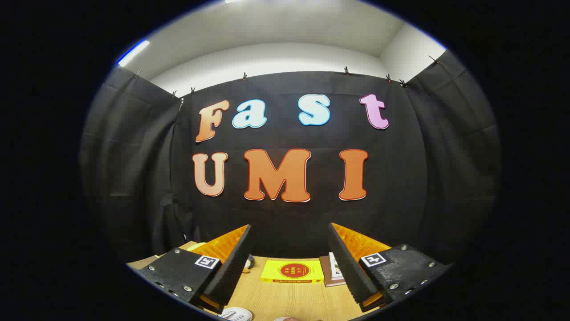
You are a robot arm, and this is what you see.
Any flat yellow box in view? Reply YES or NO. YES.
